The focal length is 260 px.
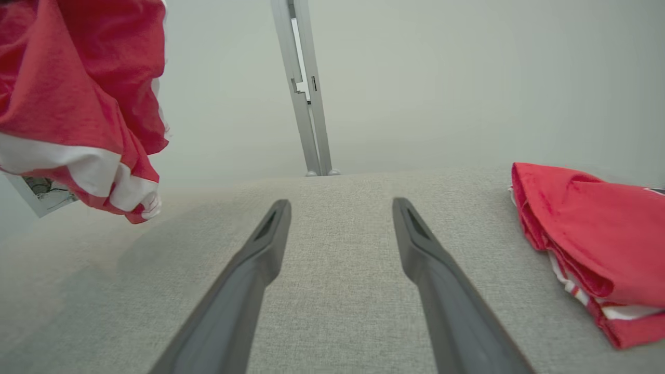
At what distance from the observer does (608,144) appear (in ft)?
2.023

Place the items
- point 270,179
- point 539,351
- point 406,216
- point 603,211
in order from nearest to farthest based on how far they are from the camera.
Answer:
point 406,216, point 539,351, point 603,211, point 270,179

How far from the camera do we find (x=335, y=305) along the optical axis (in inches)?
8.57

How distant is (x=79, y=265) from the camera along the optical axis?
31.6 centimetres

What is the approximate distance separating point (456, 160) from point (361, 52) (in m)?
0.380

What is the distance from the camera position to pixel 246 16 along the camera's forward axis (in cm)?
60.2

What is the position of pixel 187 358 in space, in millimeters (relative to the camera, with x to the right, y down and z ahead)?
(-29, 35, 51)

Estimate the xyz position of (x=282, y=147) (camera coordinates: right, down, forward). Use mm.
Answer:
(-146, -115, 761)

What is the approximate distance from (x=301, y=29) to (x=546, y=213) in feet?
1.979

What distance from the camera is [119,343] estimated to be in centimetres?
21.4

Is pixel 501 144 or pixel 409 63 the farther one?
pixel 501 144

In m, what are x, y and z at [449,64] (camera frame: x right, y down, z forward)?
(0.274, -0.282, 0.588)

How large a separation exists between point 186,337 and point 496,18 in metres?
0.725

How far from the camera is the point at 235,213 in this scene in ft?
1.206

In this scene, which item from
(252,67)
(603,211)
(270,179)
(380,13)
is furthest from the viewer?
(252,67)

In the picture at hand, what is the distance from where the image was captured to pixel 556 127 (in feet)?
2.030

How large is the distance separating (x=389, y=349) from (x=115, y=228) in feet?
1.394

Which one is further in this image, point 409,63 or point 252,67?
point 252,67

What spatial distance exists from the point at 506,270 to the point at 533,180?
4.54 inches

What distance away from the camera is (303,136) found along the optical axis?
0.734 meters

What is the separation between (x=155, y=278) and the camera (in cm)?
27.4

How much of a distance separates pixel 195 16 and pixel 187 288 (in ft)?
2.172

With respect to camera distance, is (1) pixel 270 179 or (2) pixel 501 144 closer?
(1) pixel 270 179
